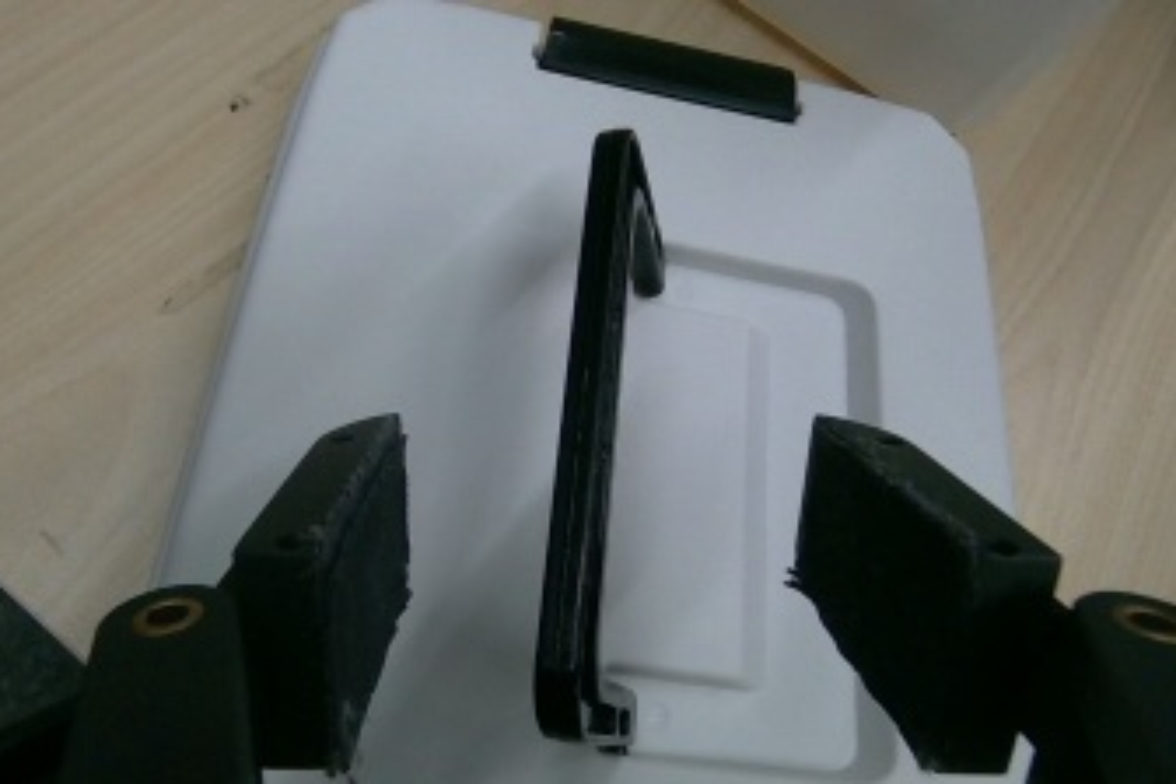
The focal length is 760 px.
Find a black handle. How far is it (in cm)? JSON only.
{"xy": [582, 705], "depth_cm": 10.7}
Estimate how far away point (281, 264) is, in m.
0.17
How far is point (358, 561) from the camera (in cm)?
8.3
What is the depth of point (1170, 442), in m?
0.22
